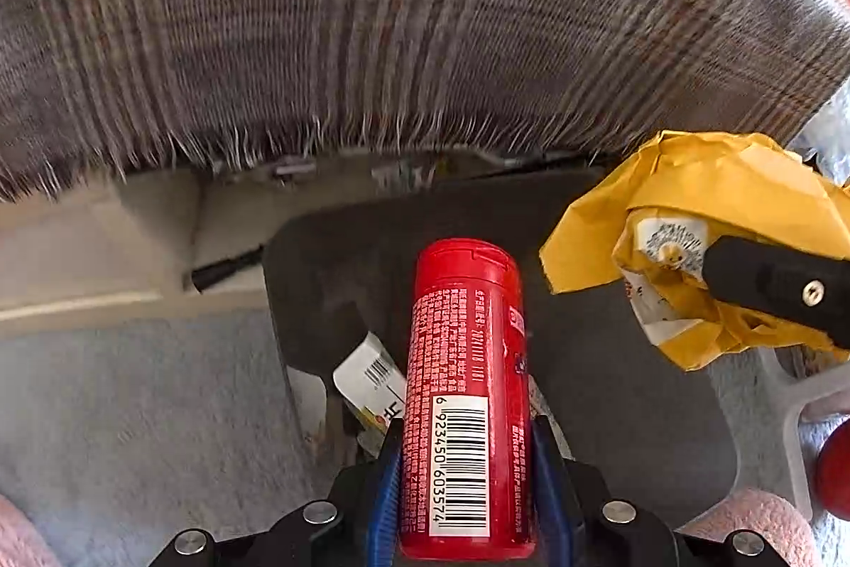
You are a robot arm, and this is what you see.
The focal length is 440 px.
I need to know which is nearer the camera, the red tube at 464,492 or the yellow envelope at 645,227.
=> the red tube
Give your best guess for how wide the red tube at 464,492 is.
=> approximately 3.1 cm
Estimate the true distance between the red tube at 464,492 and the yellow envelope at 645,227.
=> approximately 8.9 cm
